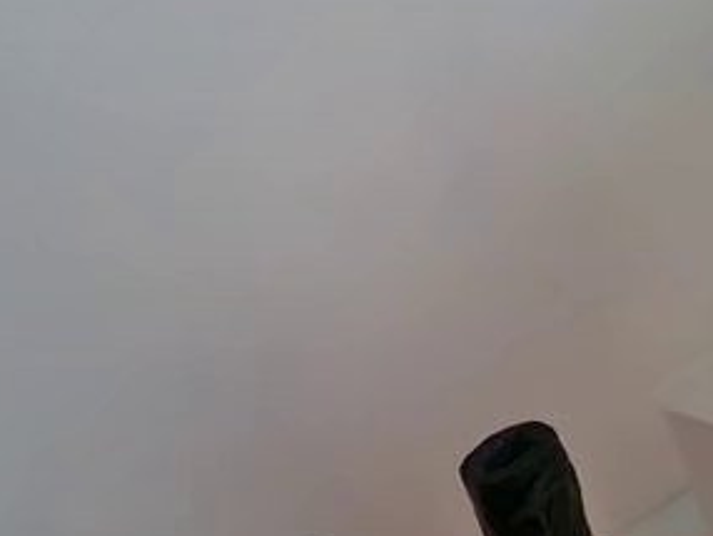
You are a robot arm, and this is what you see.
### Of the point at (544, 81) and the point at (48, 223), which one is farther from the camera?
point at (544, 81)

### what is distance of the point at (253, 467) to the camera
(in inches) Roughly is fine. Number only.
20

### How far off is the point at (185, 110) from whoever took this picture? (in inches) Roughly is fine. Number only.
19

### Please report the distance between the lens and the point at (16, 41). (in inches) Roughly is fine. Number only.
18

